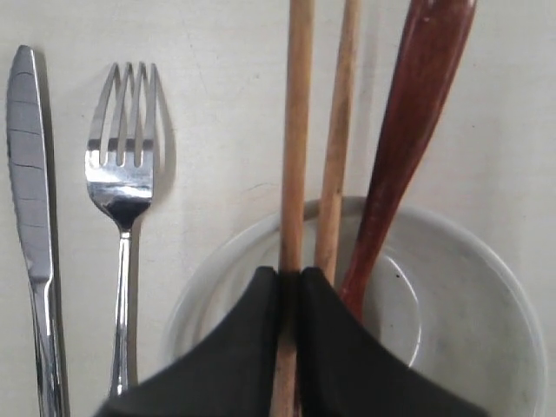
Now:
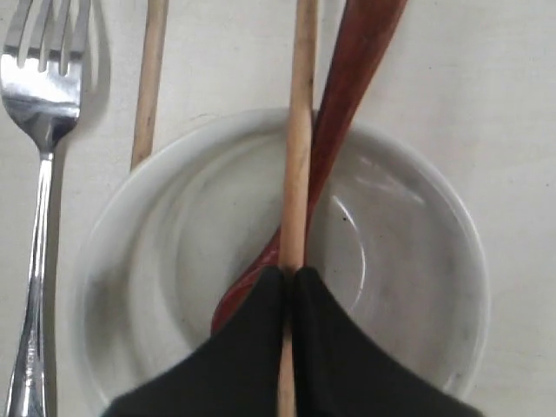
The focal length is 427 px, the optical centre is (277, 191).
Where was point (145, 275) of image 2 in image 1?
hidden
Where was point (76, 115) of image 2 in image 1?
[150, 197]
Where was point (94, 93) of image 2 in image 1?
[162, 173]
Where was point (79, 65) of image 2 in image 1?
[150, 153]
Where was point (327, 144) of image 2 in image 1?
[379, 229]
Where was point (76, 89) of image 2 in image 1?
[149, 177]
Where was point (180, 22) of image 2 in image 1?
[234, 105]
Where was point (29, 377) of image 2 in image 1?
out of view
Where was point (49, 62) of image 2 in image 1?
[125, 154]
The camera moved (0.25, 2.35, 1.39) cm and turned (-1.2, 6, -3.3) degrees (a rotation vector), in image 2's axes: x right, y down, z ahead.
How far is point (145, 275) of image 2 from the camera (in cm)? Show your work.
In image 1: hidden, so can't triangulate
Estimated depth ≈ 15.9 cm
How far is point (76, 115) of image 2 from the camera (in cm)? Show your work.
In image 1: (150, 197)
Lens distortion: small
With the camera's turn undone = (150, 197) rotated by (1.2, -6, 3.3) degrees = (100, 179)
Shift in y = 179 - 115 = 64 px
Pixels from centre = 179 - 191 = -12 px
Depth = (focal length · move down - pixels from centre · move ahead) / shift = (427 · 2.35 - (-12) · 1.39) / 64 = (1003.45 - (-16.68)) / 64 = 1020.13 / 64 = 15.9 cm
